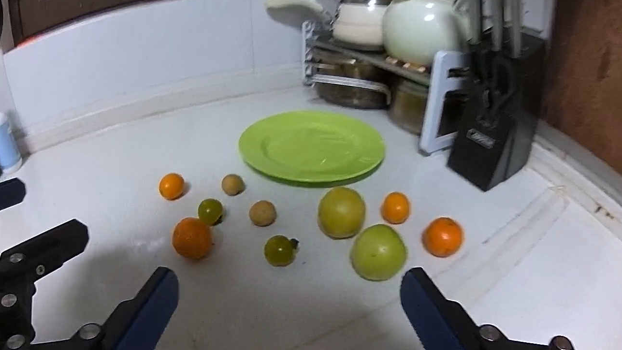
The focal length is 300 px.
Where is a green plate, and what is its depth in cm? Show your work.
Location: (299, 146)
Endpoints: (238, 147), (384, 147)
Size in the image = 384 - 238 = 146 px
Real size ≈ 21.6 cm
Distance from the camera = focal length · real size / size in the image = 300 · 21.6 / 146 = 44.4 cm
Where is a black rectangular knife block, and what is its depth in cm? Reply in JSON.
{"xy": [493, 149], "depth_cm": 33.5}
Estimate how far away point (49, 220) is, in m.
0.33
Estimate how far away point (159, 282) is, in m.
0.10
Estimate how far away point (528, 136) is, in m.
0.35
